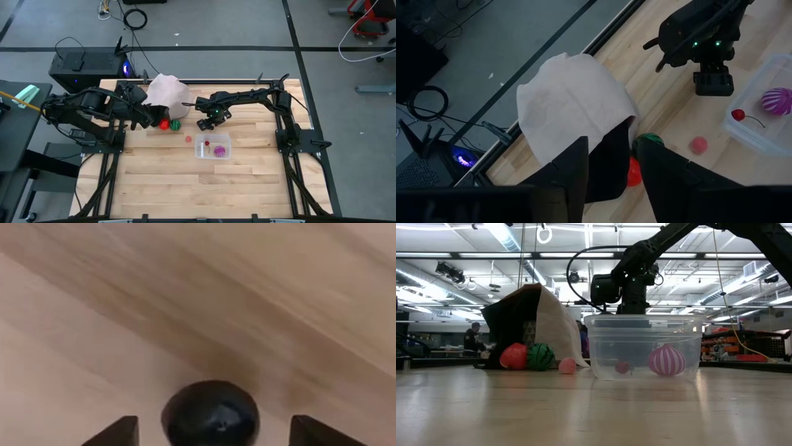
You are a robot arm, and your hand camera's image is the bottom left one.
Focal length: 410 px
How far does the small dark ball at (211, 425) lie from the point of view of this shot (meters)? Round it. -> 0.11
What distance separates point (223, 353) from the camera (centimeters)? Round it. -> 12
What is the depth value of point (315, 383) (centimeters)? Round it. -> 12
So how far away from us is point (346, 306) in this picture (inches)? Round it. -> 4
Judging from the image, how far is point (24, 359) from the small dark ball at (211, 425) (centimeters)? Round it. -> 6
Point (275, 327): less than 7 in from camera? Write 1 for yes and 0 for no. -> 1
